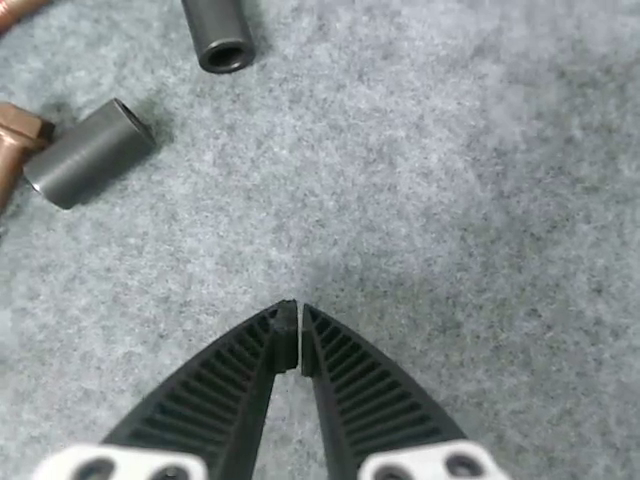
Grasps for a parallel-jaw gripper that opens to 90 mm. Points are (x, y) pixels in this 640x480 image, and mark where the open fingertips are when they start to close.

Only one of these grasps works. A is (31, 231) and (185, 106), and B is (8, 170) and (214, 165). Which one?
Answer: A

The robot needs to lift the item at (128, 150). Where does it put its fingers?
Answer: [[0, 234], [203, 85]]

